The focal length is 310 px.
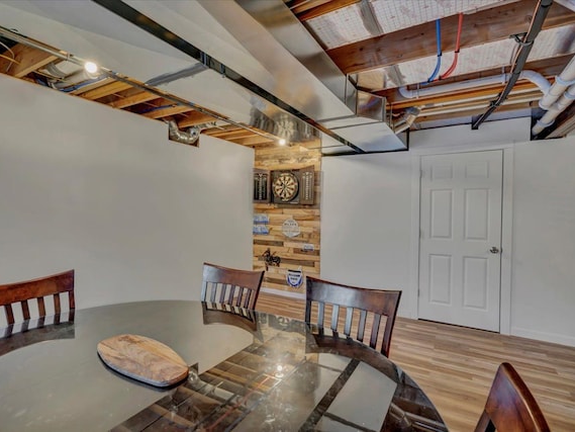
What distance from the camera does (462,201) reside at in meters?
3.75

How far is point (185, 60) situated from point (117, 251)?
2188 millimetres

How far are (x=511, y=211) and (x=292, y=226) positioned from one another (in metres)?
2.76

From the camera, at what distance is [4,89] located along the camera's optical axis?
7.54 ft

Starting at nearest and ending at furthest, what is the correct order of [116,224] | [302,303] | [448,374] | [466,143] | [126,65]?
1. [126,65]
2. [448,374]
3. [116,224]
4. [466,143]
5. [302,303]

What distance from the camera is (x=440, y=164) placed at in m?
3.87

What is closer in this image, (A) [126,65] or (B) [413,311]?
(A) [126,65]

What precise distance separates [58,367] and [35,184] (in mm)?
2060

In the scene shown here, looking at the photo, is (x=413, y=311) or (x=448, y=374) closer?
(x=448, y=374)

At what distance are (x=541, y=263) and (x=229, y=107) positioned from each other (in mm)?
3575

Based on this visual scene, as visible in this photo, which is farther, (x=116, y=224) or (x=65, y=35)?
(x=116, y=224)

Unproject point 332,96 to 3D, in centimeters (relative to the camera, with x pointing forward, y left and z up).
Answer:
(222, -32, 85)

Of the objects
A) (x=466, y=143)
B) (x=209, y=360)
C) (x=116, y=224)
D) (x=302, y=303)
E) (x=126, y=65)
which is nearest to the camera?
(x=209, y=360)

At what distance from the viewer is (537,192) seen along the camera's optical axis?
11.2 ft

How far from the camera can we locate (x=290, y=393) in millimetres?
1020

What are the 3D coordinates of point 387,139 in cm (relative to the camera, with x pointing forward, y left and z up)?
(347, -111, 85)

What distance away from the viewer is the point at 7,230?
7.64 ft

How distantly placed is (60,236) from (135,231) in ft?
2.38

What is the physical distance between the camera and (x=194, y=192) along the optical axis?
3.95 metres

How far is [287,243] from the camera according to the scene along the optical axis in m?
4.90

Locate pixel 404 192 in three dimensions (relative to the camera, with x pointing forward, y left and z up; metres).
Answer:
(4.03, -1.50, 0.30)

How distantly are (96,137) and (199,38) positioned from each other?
6.59 feet

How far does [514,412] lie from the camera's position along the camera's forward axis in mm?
684
